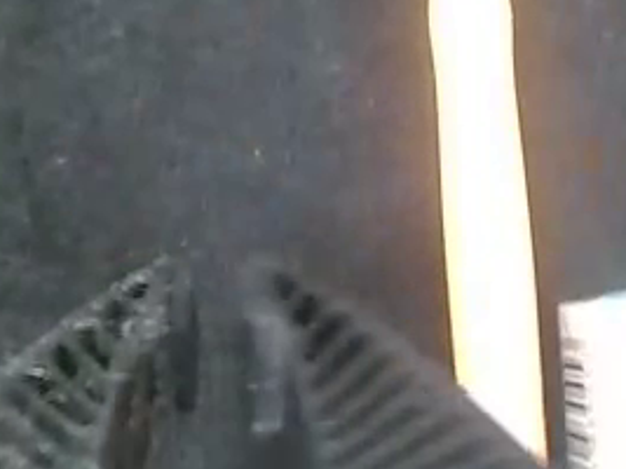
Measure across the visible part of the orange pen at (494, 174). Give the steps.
Physical size ≈ 1.1 cm
Opposite edges: (442, 179), (527, 172)
Size in pixels = √((527 - 442)² + (179 - 172)²) = 85 px
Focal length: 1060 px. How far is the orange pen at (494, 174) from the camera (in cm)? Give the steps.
Depth = focal length × physical size / size in pixels = 1060 × 1.1 / 85 = 13.7 cm
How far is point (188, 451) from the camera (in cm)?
14.4
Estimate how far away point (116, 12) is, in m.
0.152
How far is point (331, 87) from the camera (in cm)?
15.0
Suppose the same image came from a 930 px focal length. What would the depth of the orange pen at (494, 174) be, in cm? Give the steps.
Depth = focal length × physical size / size in pixels = 930 × 1.1 / 85 = 12.0 cm
